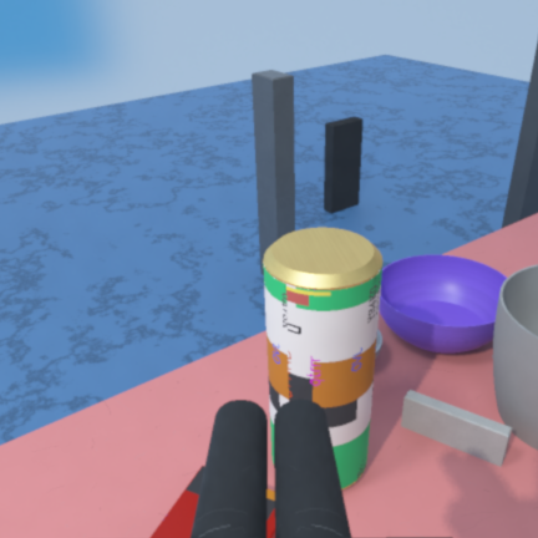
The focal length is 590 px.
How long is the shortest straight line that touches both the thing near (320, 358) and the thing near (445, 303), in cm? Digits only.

7.8

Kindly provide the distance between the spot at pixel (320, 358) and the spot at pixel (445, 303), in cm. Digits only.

22.2

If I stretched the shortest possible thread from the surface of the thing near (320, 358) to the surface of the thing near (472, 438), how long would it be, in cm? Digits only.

3.0

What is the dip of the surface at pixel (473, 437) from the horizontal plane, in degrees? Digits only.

90

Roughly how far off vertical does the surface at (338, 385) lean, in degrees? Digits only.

0

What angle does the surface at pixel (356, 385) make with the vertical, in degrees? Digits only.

0

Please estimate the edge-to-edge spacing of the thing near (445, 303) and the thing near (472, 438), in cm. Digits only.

5.0

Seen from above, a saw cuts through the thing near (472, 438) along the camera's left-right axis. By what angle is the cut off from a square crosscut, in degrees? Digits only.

55

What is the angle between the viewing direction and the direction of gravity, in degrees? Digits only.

61

